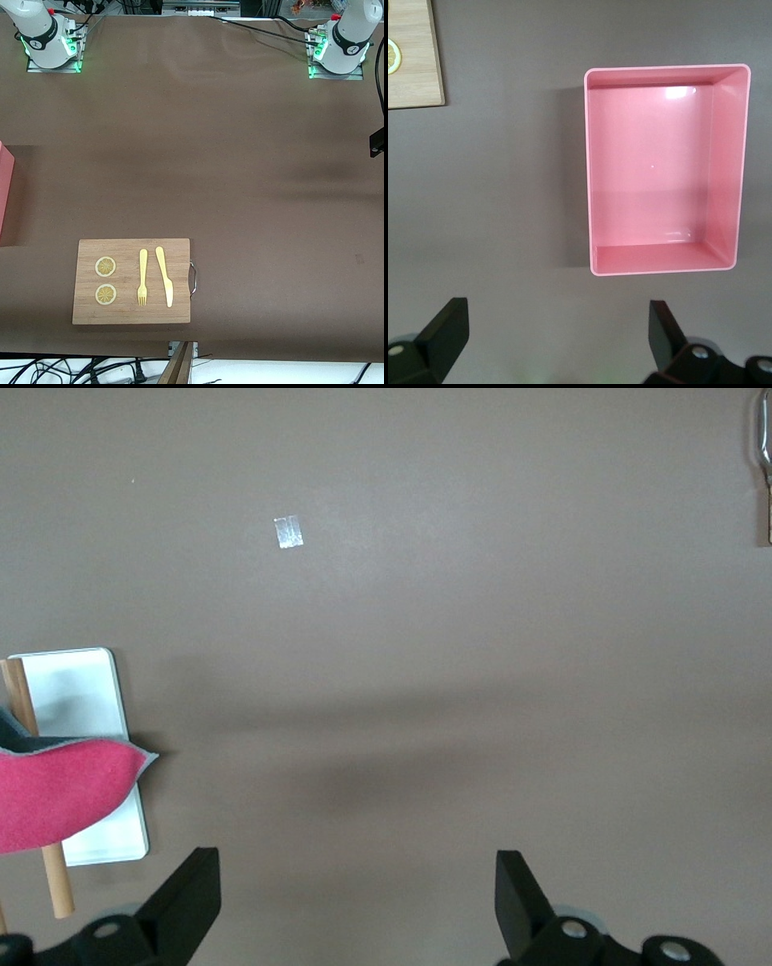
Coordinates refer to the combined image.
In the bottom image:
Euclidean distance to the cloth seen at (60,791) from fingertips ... 38.0 centimeters
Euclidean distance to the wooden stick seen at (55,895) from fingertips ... 41.4 centimeters
